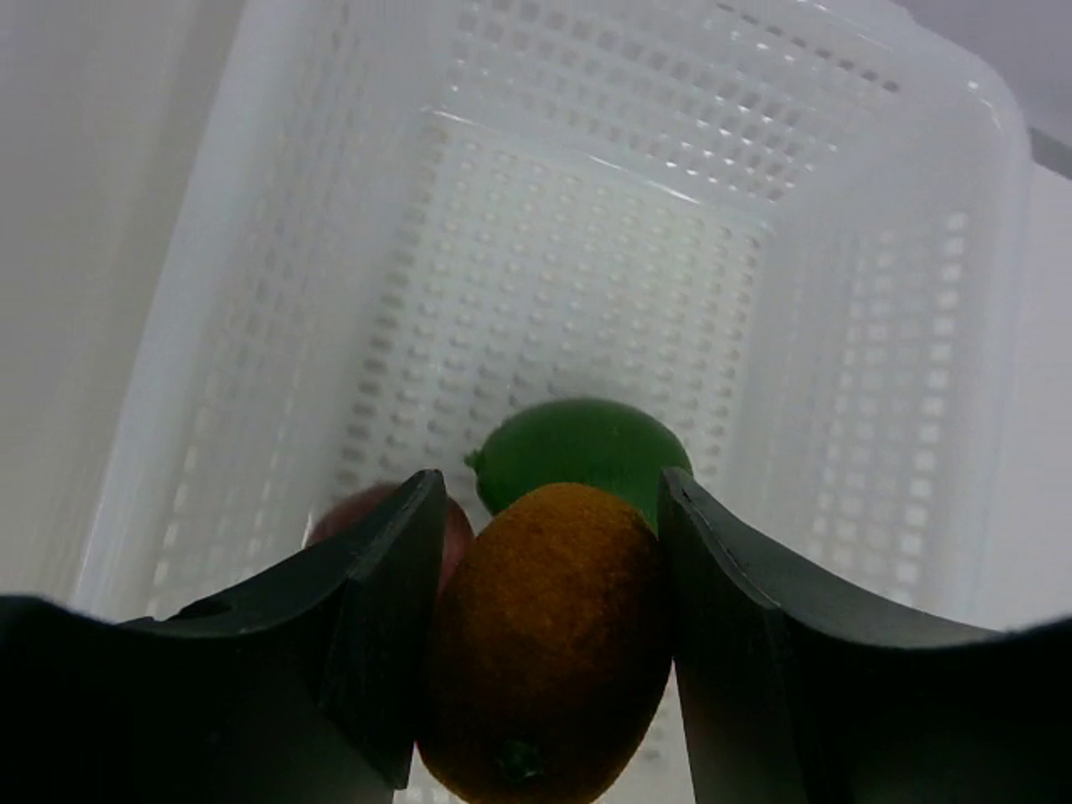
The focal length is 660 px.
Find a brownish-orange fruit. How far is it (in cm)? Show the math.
Location: (553, 623)
Opposite edges: (428, 636), (671, 655)
Size in pixels = √((671 − 428)² + (655 − 636)²) = 244 px
Physical size ≈ 4.3 cm
Depth = focal length × physical size ÷ size in pixels = 660 × 4.3 ÷ 244 = 11.6 cm
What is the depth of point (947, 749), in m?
0.04
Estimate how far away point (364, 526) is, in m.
0.11
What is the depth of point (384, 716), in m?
0.10
